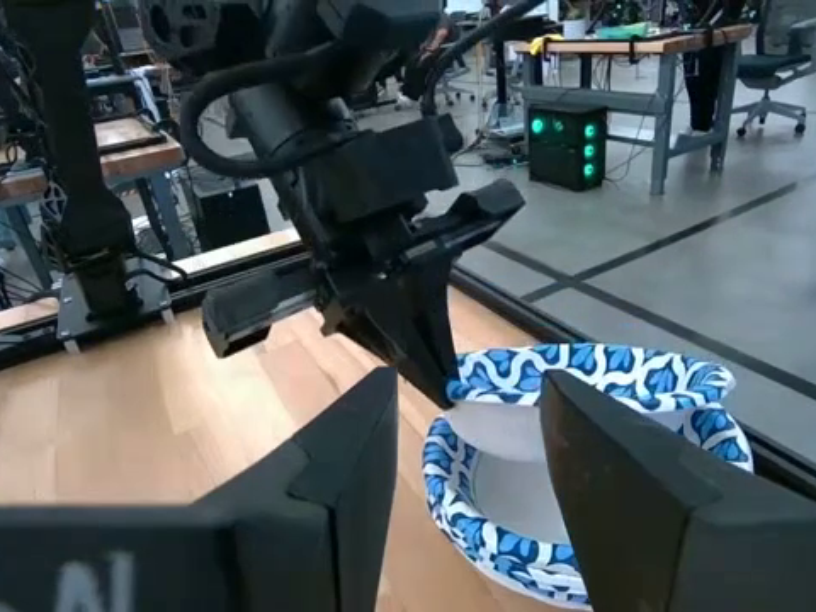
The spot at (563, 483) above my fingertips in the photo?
No.
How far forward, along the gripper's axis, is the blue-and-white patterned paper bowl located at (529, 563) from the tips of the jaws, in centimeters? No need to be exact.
About 11 cm.
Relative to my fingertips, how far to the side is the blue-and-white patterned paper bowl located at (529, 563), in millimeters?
Something like 40 mm right.
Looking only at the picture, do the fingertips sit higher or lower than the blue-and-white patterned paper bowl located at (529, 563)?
The fingertips are higher in the picture.
